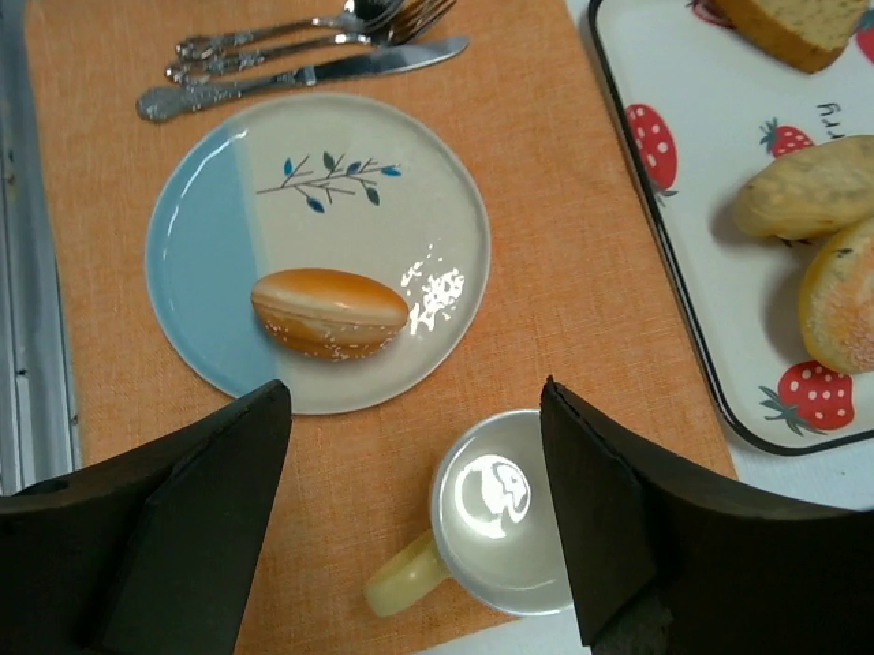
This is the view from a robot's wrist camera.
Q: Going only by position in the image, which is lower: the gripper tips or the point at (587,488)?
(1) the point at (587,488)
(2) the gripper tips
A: (1)
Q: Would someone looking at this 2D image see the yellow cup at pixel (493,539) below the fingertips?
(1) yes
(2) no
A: (1)
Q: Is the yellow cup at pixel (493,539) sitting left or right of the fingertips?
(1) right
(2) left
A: (1)
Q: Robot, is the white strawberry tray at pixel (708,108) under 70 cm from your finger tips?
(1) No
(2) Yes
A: (2)
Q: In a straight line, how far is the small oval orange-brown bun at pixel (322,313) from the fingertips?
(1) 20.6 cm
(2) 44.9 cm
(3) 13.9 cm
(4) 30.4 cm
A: (3)
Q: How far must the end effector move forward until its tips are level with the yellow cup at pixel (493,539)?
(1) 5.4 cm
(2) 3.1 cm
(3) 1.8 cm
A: (3)
